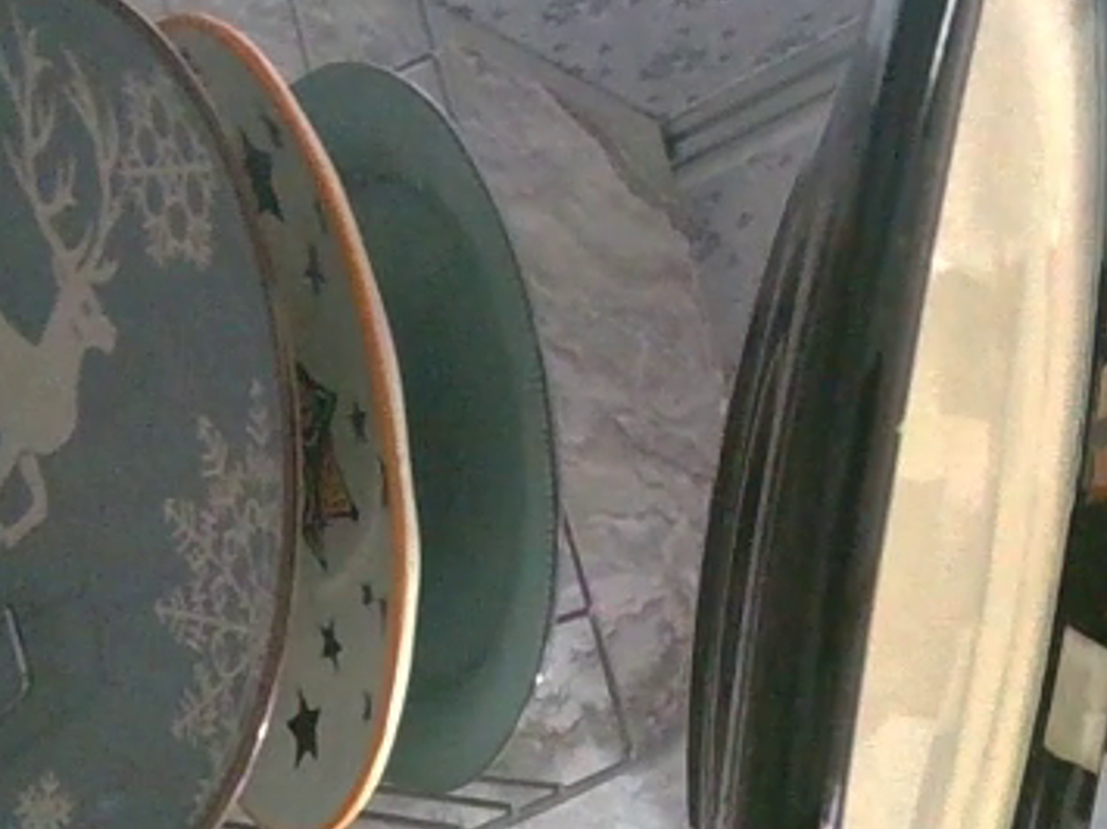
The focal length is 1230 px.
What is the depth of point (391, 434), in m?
0.262
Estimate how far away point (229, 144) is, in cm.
23.9
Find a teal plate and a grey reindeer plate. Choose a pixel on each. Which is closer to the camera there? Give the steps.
Teal plate: at (441, 247), depth ~ 32.6 cm
Grey reindeer plate: at (57, 428), depth ~ 29.0 cm
Depths: 29.0 < 32.6
Closer: grey reindeer plate
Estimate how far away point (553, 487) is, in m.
0.303
